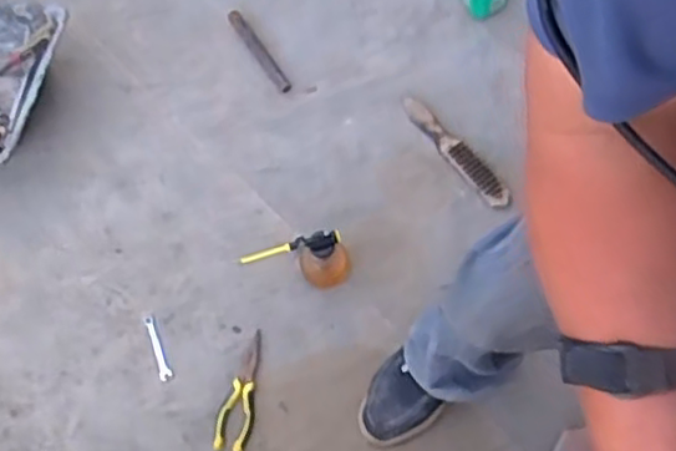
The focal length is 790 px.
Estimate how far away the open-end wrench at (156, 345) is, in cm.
129.3
